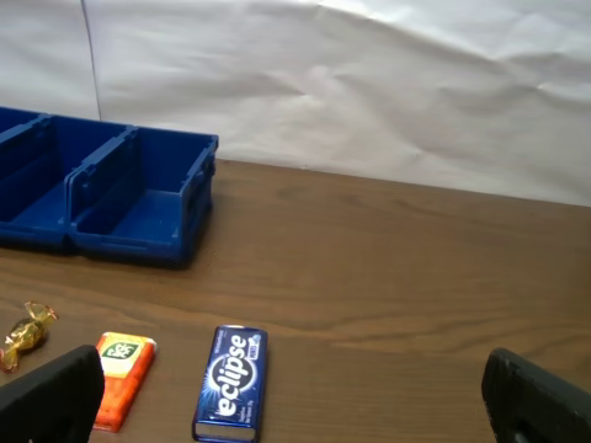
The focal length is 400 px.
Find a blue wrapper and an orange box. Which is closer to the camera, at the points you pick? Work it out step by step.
Blue wrapper: at (225, 423), depth ≈ 23.0 cm
Orange box: at (132, 351), depth ≈ 26.8 cm
Compare the depths: 23.0 < 26.8
Closer to the camera: blue wrapper
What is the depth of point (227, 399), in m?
0.242
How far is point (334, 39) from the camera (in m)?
0.511
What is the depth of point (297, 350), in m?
0.315
